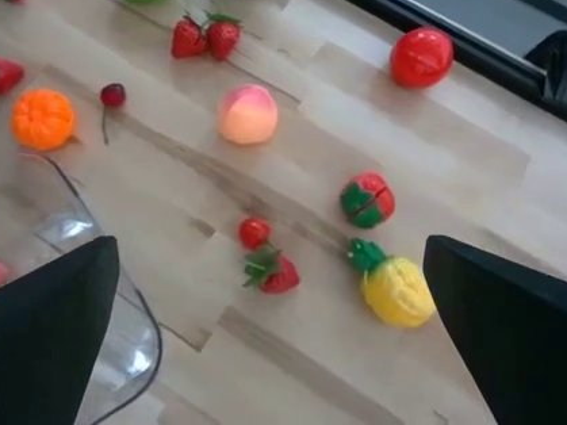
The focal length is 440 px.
Would a gripper moving from the red strawberry @ (188, 39) to the yellow toy pineapple need to go rightward in the frame?
A) no
B) yes
=> B
If the photo were cut along a vertical line running between the red strawberry @ (188, 39) and the yellow toy pineapple, which piece would hold the red strawberry @ (188, 39), the left or right one?
A) right
B) left
=> B
In a left-right flipped copy of this image, is the gripper to the right or left of the round red toy fruit @ (421, 60)?
A) left
B) right
=> B
In a per-half count of items, which half's total, right or left, does the round red toy fruit @ (421, 60) add to?
A) right
B) left
=> A
